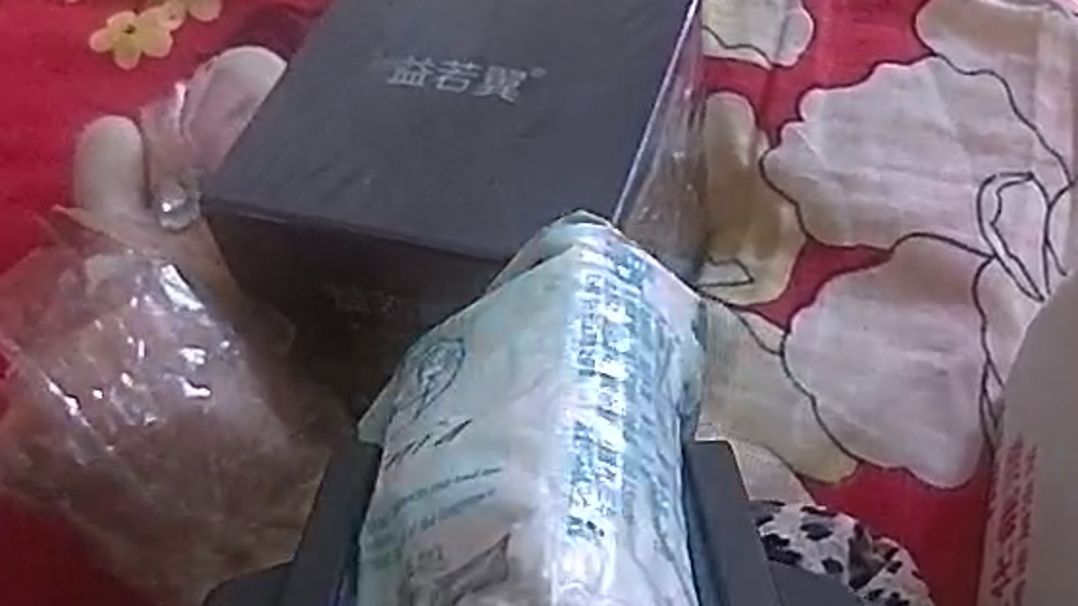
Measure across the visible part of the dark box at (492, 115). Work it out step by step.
True size ≈ 10.1 cm
Edge pixels: (227, 261), (699, 2)
Apparent size = √((699 − 227)² + (261 − 2)²) = 538 px
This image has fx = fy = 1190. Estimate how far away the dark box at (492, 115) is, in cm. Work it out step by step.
Depth = focal length × true size ÷ apparent size = 1190 × 10.1 ÷ 538 = 22.3 cm
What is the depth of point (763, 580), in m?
0.093
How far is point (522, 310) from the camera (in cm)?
12.6
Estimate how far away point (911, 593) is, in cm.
19.2
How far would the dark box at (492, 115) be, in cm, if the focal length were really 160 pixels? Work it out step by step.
Depth = focal length × true size ÷ apparent size = 160 × 10.1 ÷ 538 = 3.0 cm
